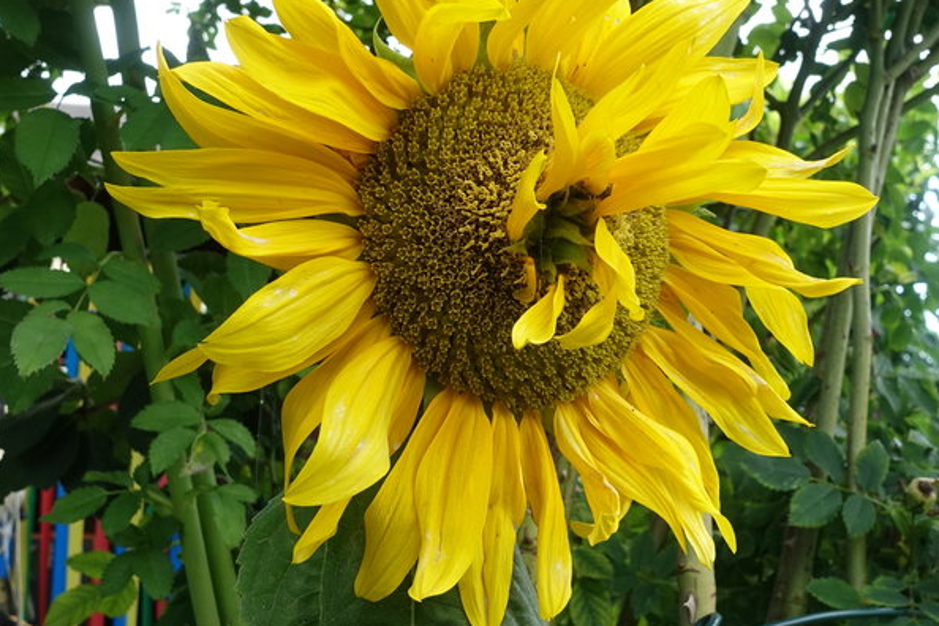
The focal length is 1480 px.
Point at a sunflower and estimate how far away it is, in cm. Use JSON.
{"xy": [497, 239], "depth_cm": 43.5}
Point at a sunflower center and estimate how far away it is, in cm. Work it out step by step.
Pixel: (475, 248)
Edge pixels: (432, 92), (554, 403)
Span in pixels = √((554 − 432)² + (403 − 92)²) = 334 px
Real span ≈ 10.0 cm
Distance = focal length × real span ÷ span in pixels = 1480 × 10.0 ÷ 334 = 44.3 cm
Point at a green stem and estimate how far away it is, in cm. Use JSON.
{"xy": [127, 225], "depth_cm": 66.8}
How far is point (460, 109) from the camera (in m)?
0.450
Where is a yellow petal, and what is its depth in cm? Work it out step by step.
Pixel: (239, 184)
Edge pixels: (108, 185), (359, 196)
Span in pixels = √((359 − 108)² + (196 − 185)²) = 251 px
Real span ≈ 7.4 cm
Distance = focal length × real span ÷ span in pixels = 1480 × 7.4 ÷ 251 = 43.6 cm
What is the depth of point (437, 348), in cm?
44.4
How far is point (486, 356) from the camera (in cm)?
44.5
